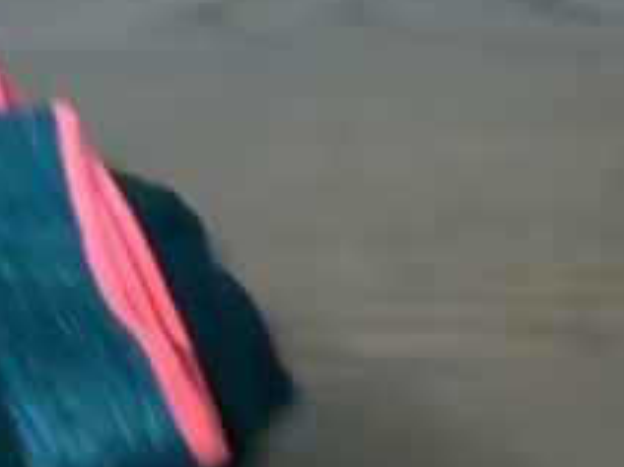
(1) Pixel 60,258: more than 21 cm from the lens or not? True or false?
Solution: true
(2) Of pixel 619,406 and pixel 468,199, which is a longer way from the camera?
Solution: pixel 468,199
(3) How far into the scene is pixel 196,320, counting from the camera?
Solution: approximately 32.8 cm
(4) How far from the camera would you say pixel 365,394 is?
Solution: approximately 38.4 cm
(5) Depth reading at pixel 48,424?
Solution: approximately 26.4 cm
